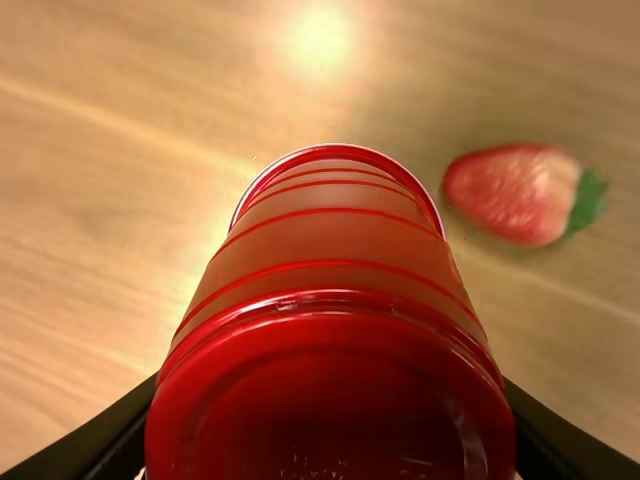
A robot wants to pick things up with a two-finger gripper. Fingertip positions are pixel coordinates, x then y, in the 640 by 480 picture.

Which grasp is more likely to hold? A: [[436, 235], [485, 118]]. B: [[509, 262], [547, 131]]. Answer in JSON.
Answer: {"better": "B", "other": "slips"}

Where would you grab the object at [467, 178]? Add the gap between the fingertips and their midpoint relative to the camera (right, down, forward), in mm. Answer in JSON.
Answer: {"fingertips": [[500, 256], [544, 135]], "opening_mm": 80, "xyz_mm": [126, -26, 246]}

